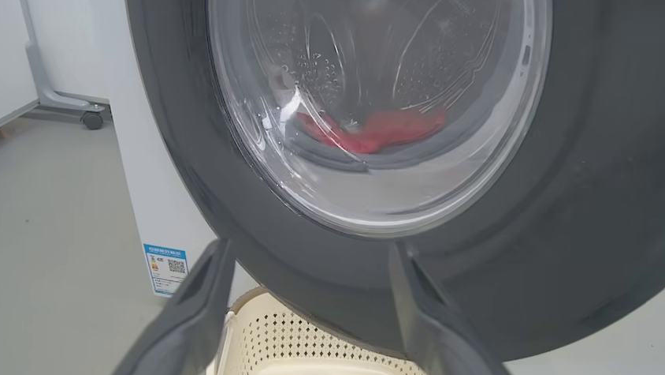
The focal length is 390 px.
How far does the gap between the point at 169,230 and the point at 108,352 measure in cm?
21.9

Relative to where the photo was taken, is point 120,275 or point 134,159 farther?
point 120,275

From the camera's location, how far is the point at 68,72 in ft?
3.866

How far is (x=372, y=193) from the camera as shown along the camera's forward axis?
467 mm

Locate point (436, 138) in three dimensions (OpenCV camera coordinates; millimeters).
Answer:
(119, -55, 449)

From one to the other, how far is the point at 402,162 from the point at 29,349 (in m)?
0.615

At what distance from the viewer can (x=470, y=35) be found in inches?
16.33

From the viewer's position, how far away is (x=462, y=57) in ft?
1.398

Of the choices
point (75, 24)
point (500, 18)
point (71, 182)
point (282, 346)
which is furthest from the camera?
point (75, 24)

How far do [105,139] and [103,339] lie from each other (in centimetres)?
75.1

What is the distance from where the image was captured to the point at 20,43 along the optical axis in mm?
1064

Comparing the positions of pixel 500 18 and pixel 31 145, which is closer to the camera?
pixel 500 18

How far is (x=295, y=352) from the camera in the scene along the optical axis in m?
0.569

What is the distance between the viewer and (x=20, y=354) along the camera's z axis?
0.535 metres

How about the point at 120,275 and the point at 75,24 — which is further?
the point at 75,24

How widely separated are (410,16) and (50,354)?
2.227ft

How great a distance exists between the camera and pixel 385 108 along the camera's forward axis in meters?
0.474

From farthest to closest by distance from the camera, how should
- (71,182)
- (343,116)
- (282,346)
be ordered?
(71,182), (282,346), (343,116)

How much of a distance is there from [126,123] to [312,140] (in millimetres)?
231

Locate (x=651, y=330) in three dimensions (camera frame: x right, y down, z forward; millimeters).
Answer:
(624, 279, 734)

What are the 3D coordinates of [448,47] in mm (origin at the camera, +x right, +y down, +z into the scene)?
(126, -150, 429)

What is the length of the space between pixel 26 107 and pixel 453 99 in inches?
49.83

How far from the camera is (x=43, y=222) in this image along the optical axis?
0.797 metres
